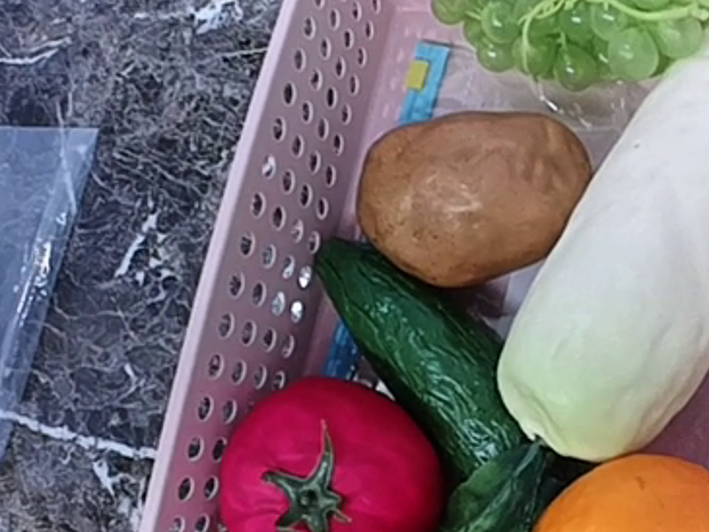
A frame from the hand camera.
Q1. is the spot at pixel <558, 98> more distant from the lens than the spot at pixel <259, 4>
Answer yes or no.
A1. no

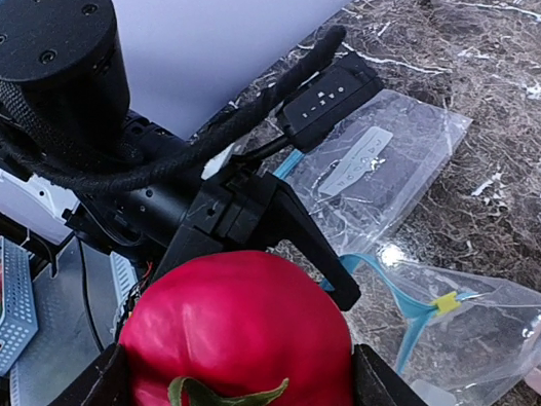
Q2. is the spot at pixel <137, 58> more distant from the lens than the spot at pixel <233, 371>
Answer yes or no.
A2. yes

